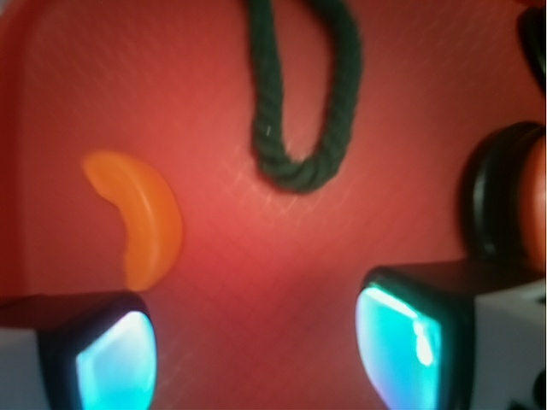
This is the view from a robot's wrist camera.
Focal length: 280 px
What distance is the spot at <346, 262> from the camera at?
Its depth is about 0.124 metres.
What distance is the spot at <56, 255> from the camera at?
Its depth is about 0.115 metres.
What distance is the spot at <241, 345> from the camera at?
Its depth is about 0.119 metres.
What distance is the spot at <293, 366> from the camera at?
Its depth is about 0.120 metres.
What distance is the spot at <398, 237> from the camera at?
Its depth is about 0.126 metres.
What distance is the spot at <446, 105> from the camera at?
Its depth is about 0.129 metres.
